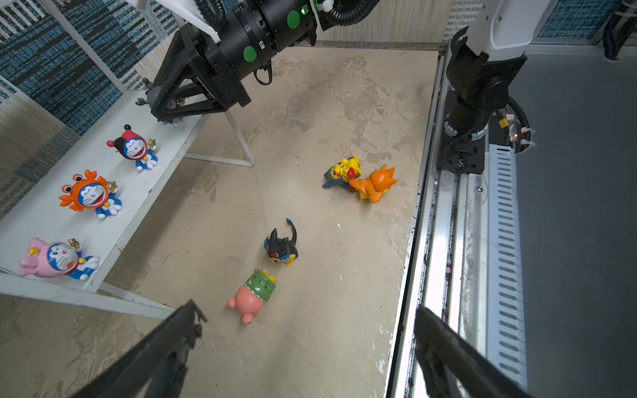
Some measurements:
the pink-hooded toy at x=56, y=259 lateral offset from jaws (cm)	21.5 to the left
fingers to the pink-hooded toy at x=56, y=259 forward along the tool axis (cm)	9.0
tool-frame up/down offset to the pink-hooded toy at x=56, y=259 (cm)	4.9 down
